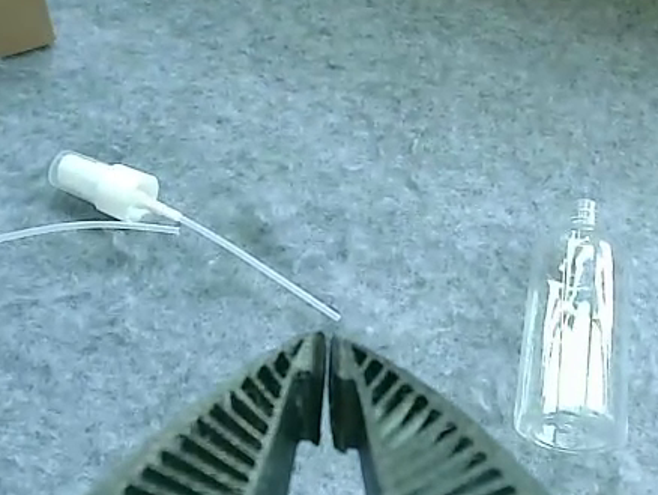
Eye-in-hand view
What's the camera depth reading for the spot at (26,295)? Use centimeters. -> 27.8 centimeters
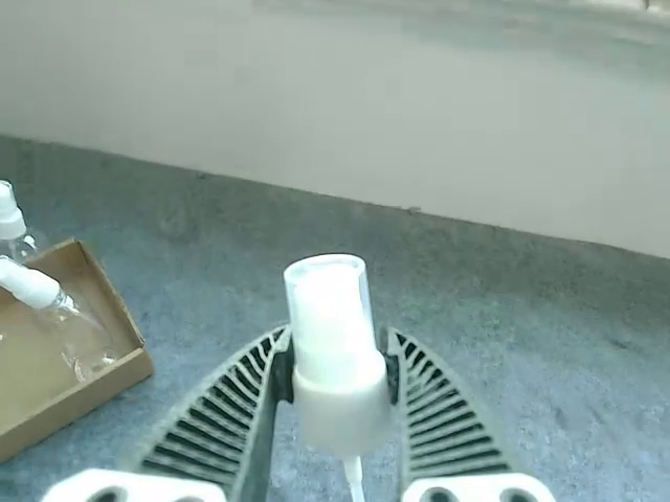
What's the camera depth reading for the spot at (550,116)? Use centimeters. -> 43.5 centimeters
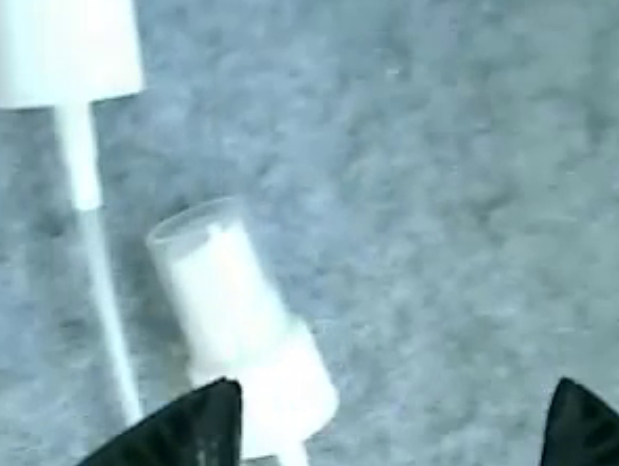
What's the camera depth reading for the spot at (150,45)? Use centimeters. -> 15.6 centimeters
